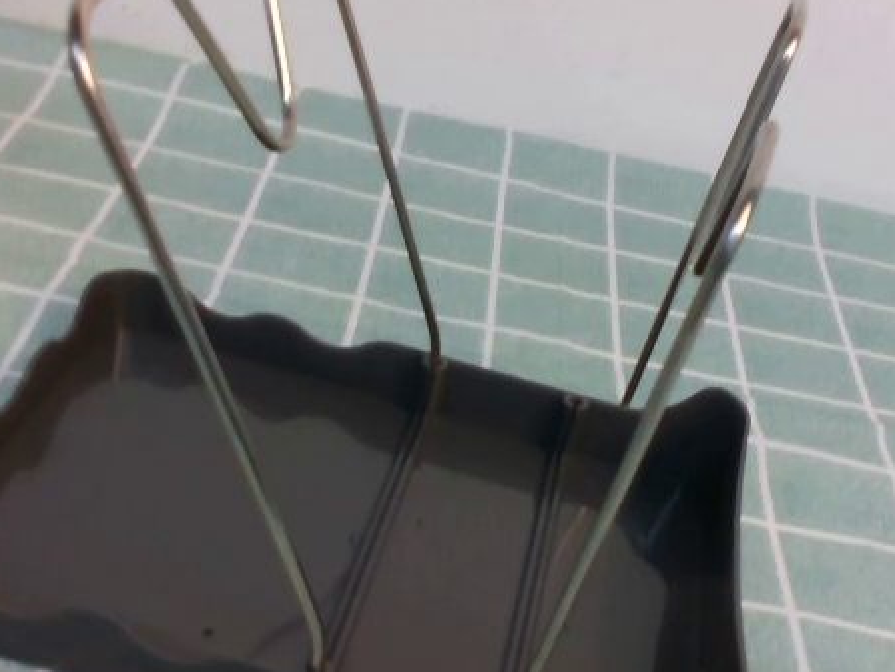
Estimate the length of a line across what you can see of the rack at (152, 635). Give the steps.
Real size ≈ 22.2 cm
Edge pixels: (34, 360), (745, 417)
Size in pixels = √((745 − 34)² + (417 − 360)²) = 713 px
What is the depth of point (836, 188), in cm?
64.9
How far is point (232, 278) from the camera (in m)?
0.461
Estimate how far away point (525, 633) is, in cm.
35.4
